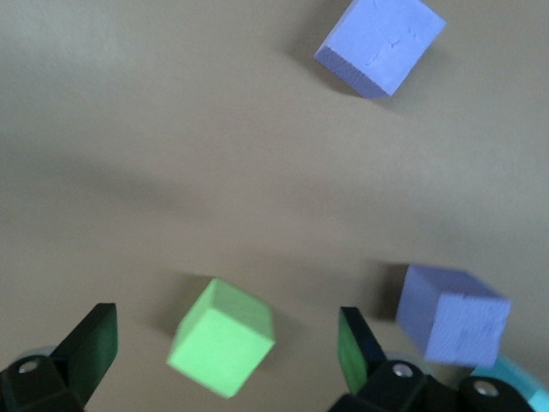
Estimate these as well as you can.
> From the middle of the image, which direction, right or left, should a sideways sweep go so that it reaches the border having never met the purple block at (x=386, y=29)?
left
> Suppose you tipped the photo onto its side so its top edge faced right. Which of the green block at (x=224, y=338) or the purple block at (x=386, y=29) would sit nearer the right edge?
the purple block
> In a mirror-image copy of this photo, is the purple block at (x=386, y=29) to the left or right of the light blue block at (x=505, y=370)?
right
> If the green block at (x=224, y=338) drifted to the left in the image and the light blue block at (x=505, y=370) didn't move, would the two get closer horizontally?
no
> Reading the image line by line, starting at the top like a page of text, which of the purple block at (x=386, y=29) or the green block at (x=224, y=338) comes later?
the green block
